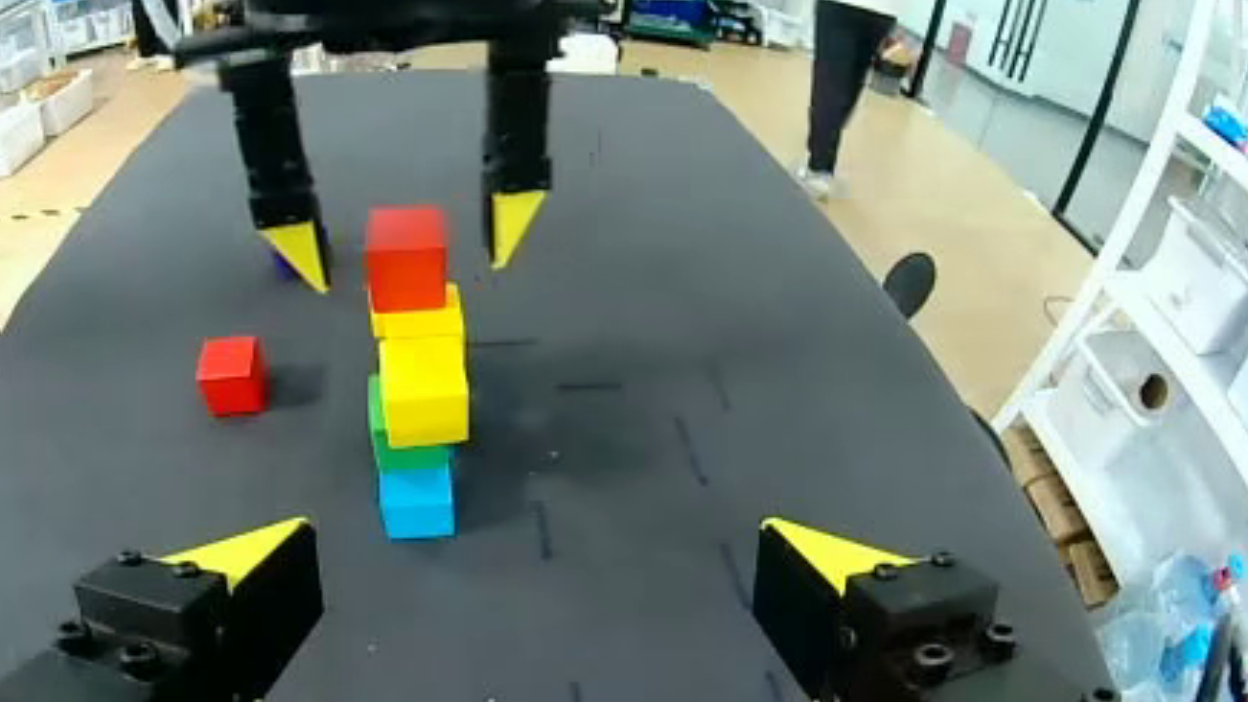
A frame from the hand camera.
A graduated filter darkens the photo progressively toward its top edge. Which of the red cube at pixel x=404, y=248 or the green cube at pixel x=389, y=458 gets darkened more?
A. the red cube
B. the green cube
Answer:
A.
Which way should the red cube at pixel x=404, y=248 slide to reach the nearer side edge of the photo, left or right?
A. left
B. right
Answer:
A.
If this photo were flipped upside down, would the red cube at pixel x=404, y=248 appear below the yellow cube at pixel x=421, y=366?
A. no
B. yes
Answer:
B.
